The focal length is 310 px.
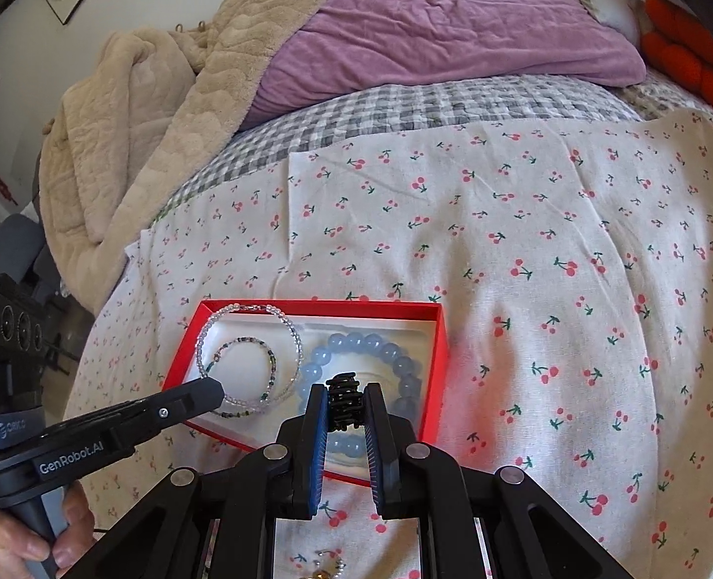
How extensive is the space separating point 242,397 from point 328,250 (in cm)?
14.6

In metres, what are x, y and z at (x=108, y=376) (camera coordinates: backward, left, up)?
(-0.314, 0.350, -0.115)

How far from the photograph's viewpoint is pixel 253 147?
15.63 inches

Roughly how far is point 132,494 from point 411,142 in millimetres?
444

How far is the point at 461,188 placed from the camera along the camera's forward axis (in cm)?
24.8

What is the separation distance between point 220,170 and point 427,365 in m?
0.410

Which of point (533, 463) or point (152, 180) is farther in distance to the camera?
point (152, 180)

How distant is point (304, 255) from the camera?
0.918 feet

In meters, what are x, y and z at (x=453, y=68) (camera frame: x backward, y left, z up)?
(-0.374, -0.153, 0.351)

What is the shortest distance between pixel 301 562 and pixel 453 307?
0.192 metres

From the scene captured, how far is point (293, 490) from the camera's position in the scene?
6.4 centimetres

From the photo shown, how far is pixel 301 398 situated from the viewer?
0.523ft

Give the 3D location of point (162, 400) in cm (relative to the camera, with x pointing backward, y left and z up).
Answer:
(-12.4, 9.8, -5.4)

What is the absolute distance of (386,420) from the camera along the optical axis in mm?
91

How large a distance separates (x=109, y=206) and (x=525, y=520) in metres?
0.795

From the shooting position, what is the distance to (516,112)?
0.260 meters

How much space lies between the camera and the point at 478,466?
13.3cm

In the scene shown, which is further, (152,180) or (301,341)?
(152,180)

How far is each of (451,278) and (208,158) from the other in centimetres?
47.2

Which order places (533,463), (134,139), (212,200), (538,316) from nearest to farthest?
(533,463) → (538,316) → (212,200) → (134,139)

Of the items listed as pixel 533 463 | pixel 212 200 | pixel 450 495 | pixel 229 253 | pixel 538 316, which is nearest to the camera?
pixel 450 495

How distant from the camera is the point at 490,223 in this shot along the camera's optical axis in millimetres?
211

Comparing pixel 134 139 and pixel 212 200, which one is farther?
pixel 134 139
